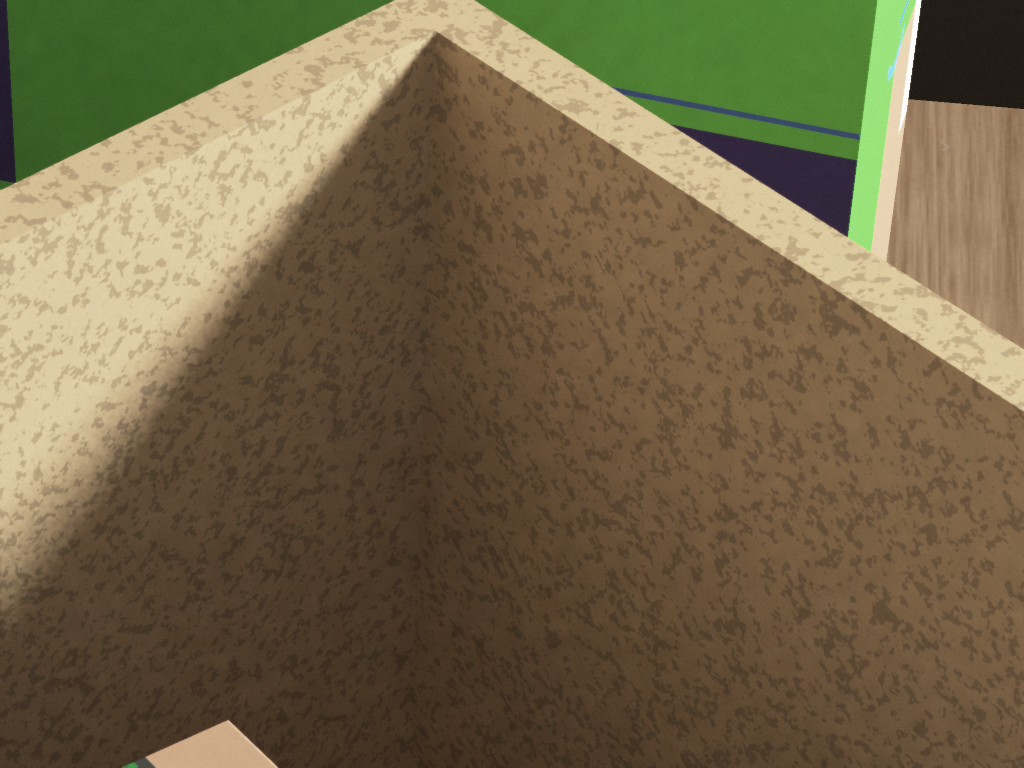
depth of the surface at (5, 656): 522 millimeters
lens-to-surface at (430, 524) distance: 575 millimeters
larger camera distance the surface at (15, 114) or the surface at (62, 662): The surface at (15, 114)
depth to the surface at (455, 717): 594 millimeters
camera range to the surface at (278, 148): 508 millimeters
